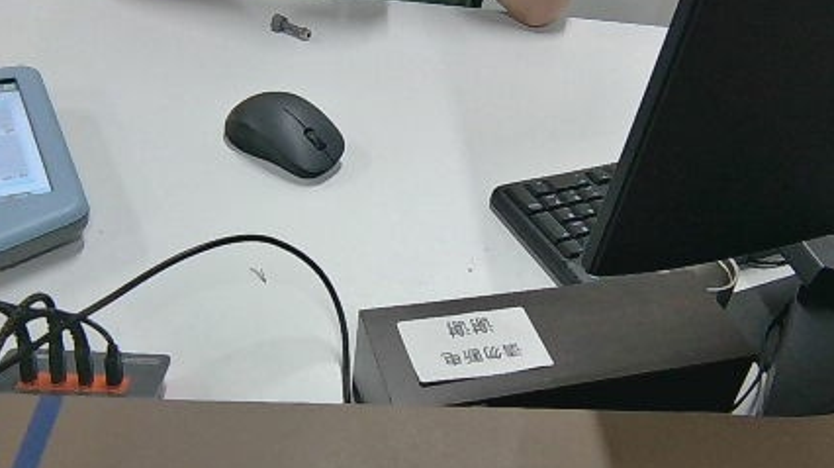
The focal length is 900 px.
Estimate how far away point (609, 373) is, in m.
0.510
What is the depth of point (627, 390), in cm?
51.8
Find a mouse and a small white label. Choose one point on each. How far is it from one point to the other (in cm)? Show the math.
Mouse: pixel (277, 128), depth ≈ 72.9 cm
Small white label: pixel (486, 343), depth ≈ 51.4 cm
Gap in the image plane ≈ 22.4 cm
Depth gap = 72.9 - 51.4 = 21.5 cm
Straight-line distance = sqrt(gap in the image plane^2 + depth gap^2) = sqrt(22.4^2 + 21.5^2) = 31.0 cm
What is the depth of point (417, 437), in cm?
41.1
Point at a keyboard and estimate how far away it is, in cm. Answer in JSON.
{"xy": [551, 212], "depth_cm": 71.1}
